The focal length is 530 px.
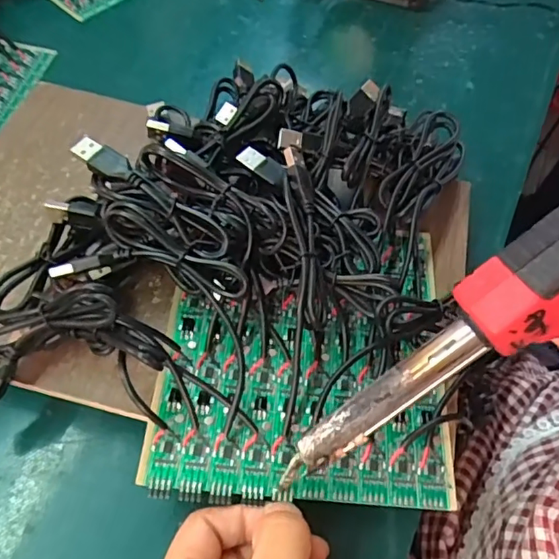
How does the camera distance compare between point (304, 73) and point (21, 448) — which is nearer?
point (21, 448)

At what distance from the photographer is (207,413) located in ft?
0.829

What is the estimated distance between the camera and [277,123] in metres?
0.316

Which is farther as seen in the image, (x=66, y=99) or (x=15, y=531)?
(x=66, y=99)

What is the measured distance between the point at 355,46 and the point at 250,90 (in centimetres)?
16.5

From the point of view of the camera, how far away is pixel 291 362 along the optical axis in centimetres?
26.7

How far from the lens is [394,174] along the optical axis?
1.009 feet

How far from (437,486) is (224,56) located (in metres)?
0.364

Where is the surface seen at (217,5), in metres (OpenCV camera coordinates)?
(-0.055, -0.242, 0.471)

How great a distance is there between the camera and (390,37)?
0.480m

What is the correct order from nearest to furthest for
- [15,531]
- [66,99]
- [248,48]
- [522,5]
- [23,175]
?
[15,531] → [23,175] → [66,99] → [248,48] → [522,5]

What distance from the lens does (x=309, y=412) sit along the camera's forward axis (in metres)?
0.258

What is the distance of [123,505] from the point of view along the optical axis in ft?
0.854

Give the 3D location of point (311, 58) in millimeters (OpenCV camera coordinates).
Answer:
(28, -190, 457)

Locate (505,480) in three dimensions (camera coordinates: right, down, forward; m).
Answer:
(0.145, 0.129, 0.341)

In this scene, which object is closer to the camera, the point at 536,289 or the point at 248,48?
the point at 536,289

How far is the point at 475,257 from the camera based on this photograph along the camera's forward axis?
0.377 m

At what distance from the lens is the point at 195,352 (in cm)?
26.9

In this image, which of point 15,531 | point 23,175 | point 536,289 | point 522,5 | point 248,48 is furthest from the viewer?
point 522,5

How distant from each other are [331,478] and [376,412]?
52mm

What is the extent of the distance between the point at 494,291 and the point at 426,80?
31.5cm

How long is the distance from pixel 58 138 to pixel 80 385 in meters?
0.170

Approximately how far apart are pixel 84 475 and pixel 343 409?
14.1 cm
